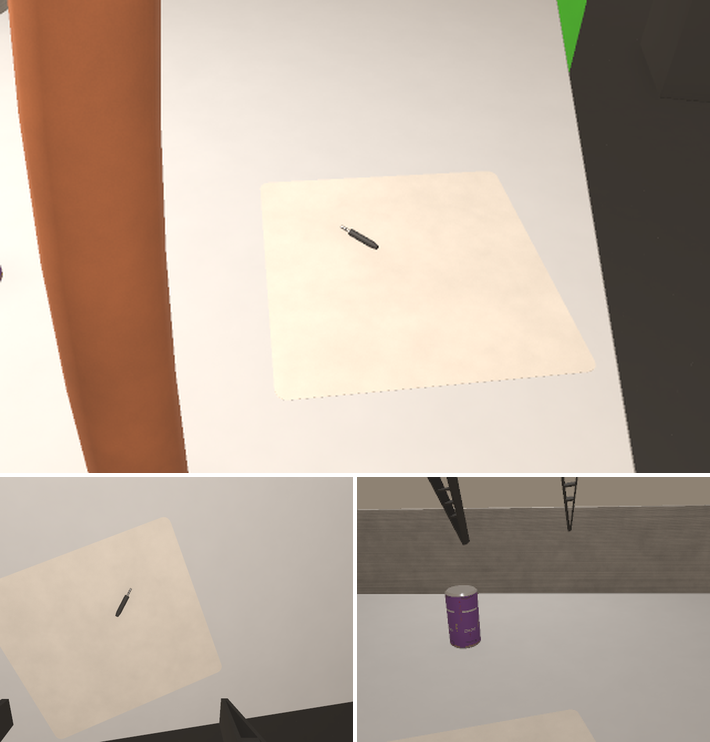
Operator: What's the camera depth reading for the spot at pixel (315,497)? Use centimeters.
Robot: The camera is 42.0 centimetres from the spot at pixel (315,497).
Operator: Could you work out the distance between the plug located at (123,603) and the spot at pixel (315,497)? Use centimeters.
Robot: Looks like 36.9 centimetres.
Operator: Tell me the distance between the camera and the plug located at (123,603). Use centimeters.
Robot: Roughly 40.0 centimetres from the viewpoint.
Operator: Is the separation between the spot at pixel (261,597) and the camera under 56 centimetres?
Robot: Yes
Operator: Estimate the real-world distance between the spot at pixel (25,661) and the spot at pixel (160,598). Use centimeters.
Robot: Around 24.1 centimetres, point to point.
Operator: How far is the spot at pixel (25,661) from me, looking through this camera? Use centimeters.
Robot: Maybe 40.3 centimetres.
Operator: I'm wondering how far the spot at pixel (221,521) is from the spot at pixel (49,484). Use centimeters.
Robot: Around 26.2 centimetres, point to point.
